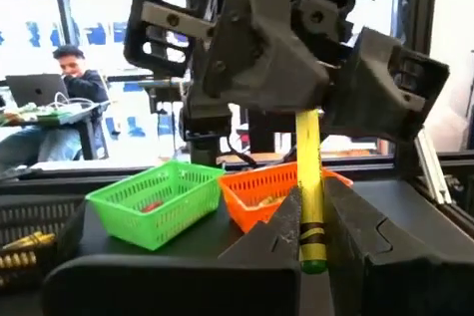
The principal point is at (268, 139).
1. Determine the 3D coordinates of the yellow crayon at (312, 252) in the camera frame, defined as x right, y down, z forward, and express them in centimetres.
(1.3, 3.4, 9.6)
